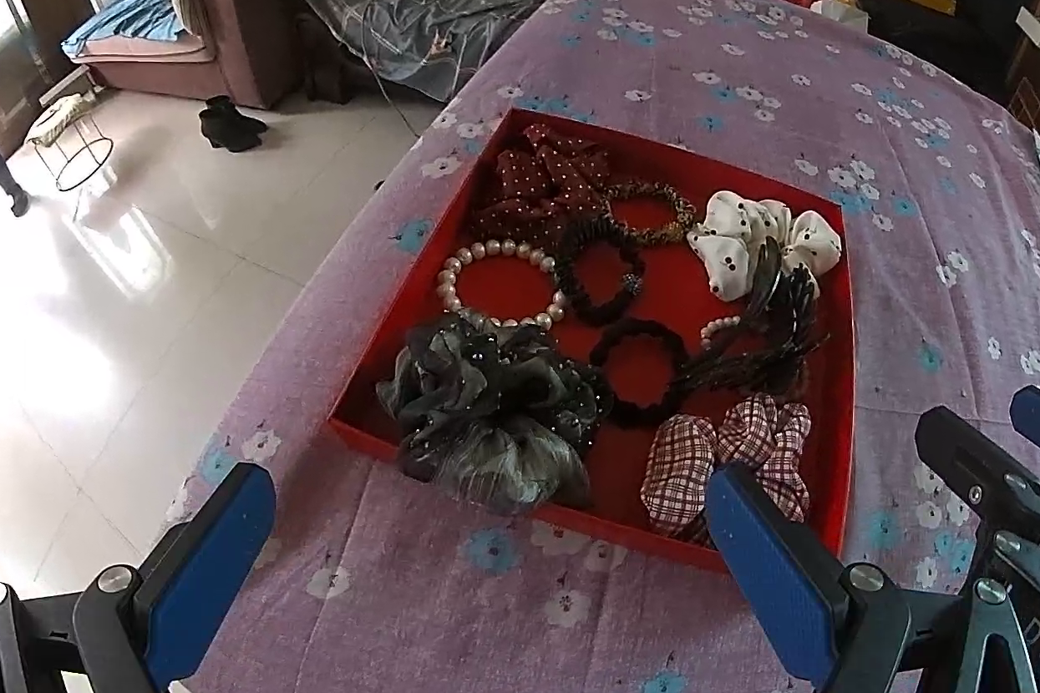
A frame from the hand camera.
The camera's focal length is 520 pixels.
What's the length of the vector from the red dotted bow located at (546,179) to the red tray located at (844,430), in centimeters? about 21.6 cm
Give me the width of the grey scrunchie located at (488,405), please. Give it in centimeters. about 9.4 cm
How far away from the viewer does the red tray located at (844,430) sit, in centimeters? about 20.6 cm
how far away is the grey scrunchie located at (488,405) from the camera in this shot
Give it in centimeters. about 18.7 cm
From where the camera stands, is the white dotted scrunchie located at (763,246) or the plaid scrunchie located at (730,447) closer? the plaid scrunchie
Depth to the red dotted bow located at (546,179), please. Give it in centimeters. about 29.4 cm
